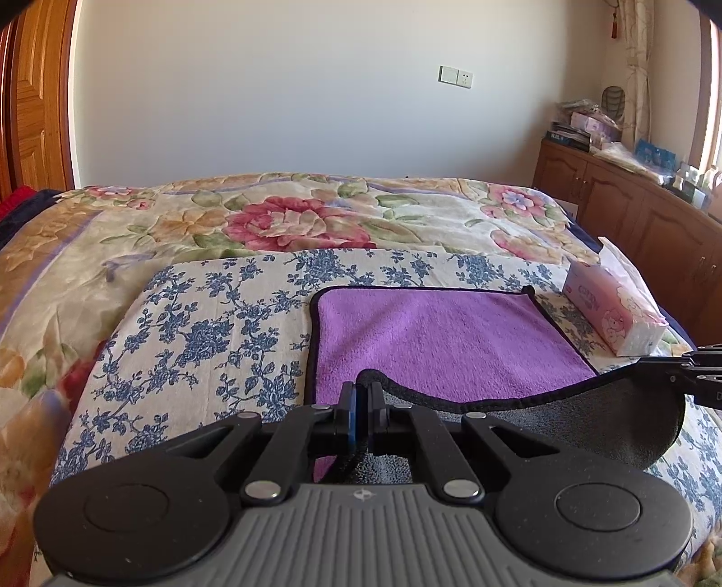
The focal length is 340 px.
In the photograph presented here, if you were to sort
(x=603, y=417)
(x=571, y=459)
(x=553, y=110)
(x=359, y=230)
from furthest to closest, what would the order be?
(x=553, y=110) > (x=359, y=230) > (x=603, y=417) > (x=571, y=459)

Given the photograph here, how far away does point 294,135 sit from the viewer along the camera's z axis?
4.362 feet

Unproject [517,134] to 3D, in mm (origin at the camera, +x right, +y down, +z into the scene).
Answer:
(799, -933, 1449)

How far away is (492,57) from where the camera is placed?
119.5 centimetres

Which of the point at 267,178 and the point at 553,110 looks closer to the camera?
the point at 267,178

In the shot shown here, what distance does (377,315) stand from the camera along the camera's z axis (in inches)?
13.20

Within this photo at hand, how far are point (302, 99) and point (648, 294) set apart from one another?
1439mm

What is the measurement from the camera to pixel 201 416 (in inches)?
8.43

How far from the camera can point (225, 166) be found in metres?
1.35

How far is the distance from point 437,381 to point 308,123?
1410mm

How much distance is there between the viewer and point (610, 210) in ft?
3.64

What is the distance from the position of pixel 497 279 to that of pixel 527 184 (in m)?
1.53

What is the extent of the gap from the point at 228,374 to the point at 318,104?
1398 millimetres

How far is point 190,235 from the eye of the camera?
508 mm

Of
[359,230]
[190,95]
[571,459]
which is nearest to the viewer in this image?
[571,459]

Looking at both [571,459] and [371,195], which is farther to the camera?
[371,195]

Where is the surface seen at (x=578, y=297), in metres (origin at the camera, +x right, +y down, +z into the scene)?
(0.298, -0.022, 0.401)

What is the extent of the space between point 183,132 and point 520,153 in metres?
1.69

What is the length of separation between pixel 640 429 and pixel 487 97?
1674 mm

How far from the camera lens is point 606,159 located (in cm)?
107.4

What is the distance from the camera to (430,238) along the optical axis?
0.58 metres

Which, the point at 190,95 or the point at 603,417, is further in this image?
the point at 190,95

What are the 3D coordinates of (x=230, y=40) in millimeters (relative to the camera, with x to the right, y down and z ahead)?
(-572, -1164, 997)
